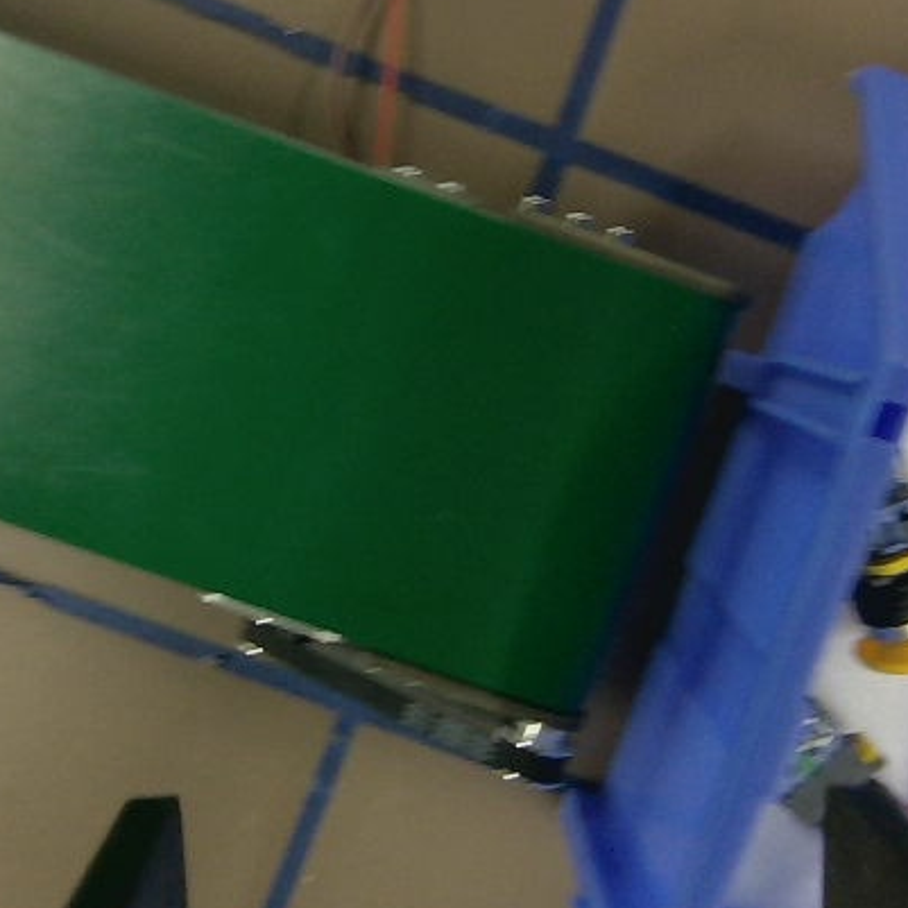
Q1. Tell me how the hand must move, in its own frame, to be at the mildly glossy green belt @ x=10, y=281. Use cm. Return JSON. Use signs: + is right and up and forward.
A1. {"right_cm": -14, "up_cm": 9, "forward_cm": 18}

